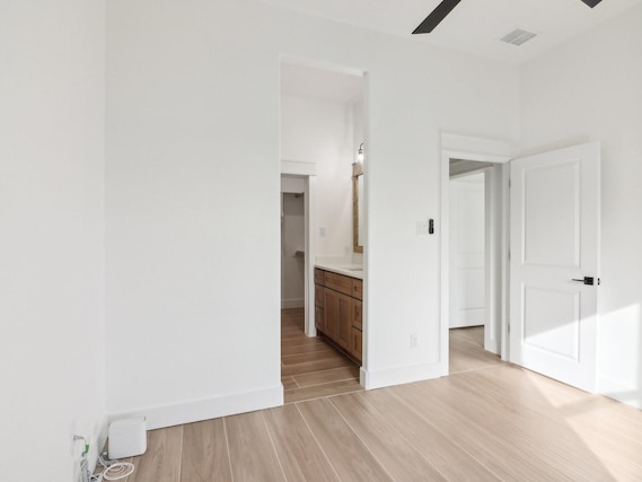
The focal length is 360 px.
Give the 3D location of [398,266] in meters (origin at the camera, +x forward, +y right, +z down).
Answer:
(3.09, 0.68, 0.22)

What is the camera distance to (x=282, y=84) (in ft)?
13.9

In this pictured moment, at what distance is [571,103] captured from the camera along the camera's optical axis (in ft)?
10.2

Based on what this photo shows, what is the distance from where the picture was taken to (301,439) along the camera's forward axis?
2.23 meters

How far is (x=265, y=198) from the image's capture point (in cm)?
268

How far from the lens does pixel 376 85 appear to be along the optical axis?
3019 mm

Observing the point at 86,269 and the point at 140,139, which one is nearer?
the point at 86,269

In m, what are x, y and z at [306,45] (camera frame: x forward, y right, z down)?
(2.80, -0.11, -1.52)

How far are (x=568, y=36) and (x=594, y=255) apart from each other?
191cm

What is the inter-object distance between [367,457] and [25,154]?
2120 mm

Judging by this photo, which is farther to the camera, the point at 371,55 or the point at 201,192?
the point at 371,55

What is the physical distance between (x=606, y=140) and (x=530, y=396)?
214 cm

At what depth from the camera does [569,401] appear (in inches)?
106

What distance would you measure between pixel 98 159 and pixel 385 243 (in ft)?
6.92

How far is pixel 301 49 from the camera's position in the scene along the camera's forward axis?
2786mm

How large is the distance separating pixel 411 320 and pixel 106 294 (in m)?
2.32

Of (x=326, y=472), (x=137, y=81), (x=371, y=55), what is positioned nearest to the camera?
(x=326, y=472)

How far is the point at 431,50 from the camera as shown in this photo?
321 cm

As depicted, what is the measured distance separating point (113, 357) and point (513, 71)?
14.0ft

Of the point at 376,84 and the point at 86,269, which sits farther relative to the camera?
the point at 376,84

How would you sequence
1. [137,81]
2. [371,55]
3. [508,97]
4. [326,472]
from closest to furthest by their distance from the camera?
[326,472], [137,81], [371,55], [508,97]

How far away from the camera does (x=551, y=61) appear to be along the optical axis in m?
3.27

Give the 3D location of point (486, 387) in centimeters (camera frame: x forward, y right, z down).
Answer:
(296, 139, 123)
